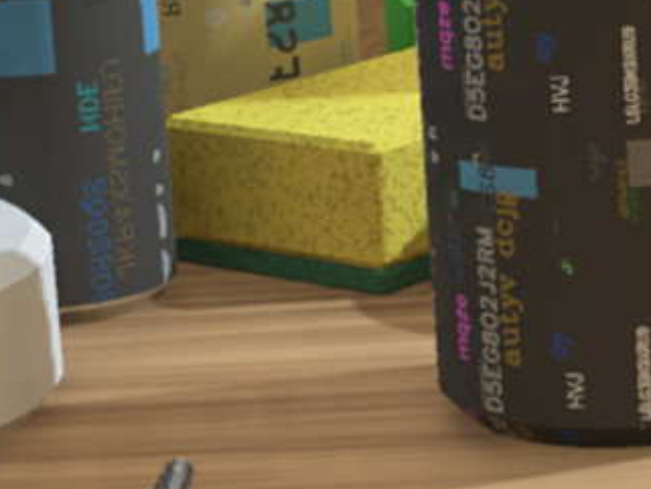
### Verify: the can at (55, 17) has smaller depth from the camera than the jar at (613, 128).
No

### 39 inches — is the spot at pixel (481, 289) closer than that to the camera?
Yes

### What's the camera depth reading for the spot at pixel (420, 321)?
Approx. 27.4 inches

